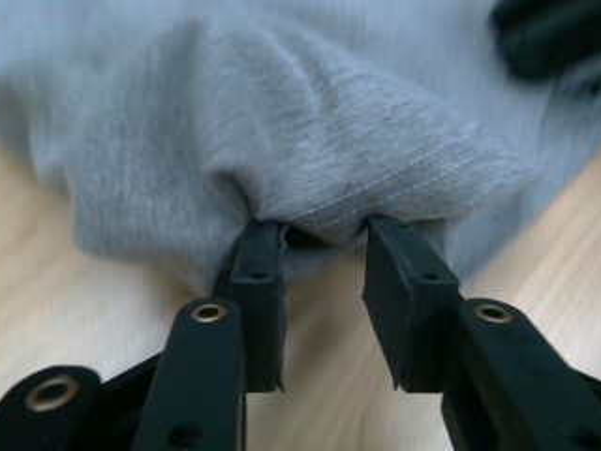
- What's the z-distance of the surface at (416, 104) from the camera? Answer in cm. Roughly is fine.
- Depth: 10 centimetres.
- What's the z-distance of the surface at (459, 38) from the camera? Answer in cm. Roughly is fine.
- Depth: 17 centimetres.
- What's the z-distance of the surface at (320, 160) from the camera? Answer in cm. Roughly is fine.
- Depth: 10 centimetres.
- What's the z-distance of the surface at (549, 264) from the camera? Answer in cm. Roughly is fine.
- Depth: 14 centimetres.
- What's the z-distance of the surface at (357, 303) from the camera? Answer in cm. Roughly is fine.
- Depth: 13 centimetres.
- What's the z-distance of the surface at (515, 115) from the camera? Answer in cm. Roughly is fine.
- Depth: 16 centimetres.
